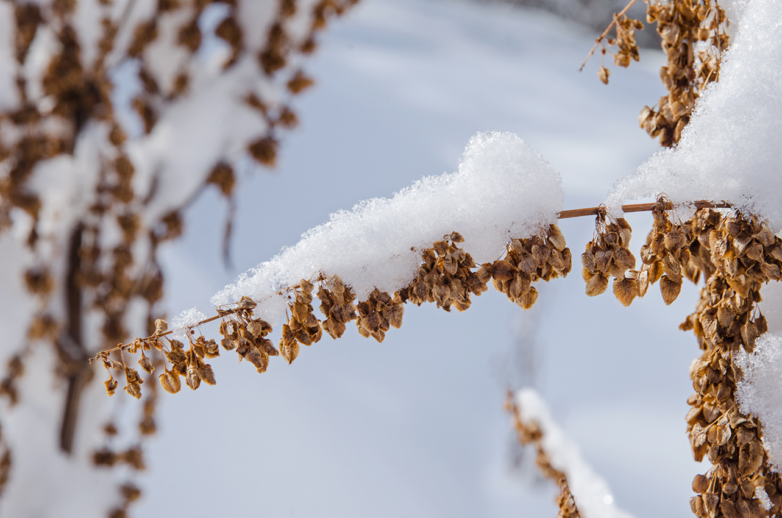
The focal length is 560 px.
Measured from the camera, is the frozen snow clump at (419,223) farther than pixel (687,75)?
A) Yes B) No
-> B) No
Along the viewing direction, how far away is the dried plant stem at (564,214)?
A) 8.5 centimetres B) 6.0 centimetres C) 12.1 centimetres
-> C) 12.1 centimetres
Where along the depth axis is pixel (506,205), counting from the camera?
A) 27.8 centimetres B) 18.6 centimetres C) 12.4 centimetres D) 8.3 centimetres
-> C) 12.4 centimetres
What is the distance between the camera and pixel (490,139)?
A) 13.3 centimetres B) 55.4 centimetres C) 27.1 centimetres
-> A) 13.3 centimetres
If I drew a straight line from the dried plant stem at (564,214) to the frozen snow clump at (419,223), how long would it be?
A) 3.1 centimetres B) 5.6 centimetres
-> A) 3.1 centimetres
